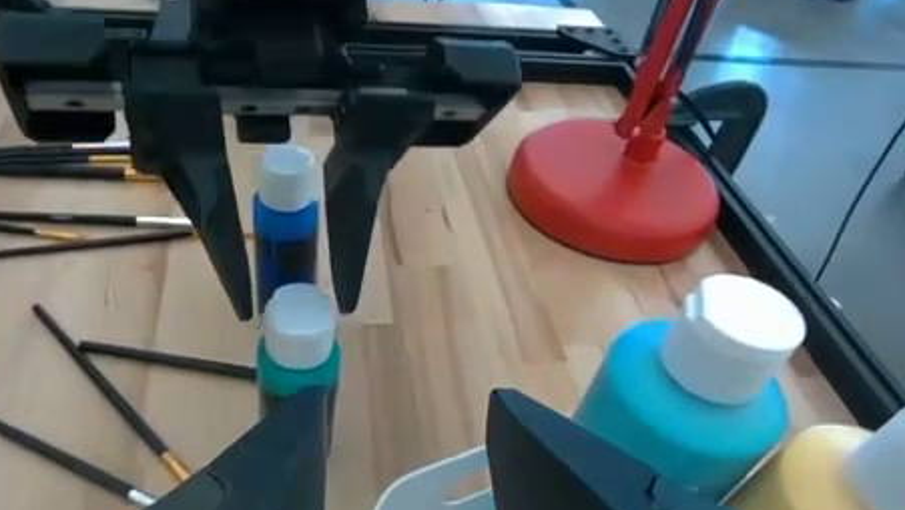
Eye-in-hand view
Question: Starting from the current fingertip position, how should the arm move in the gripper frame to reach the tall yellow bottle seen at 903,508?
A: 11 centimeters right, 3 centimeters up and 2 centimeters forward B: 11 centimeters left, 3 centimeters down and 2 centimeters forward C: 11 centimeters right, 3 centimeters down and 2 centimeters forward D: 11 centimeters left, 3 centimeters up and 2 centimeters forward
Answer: C

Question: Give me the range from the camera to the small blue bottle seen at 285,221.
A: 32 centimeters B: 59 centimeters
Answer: A

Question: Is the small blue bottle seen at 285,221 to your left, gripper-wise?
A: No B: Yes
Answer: B

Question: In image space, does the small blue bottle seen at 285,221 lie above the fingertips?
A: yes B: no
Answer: A

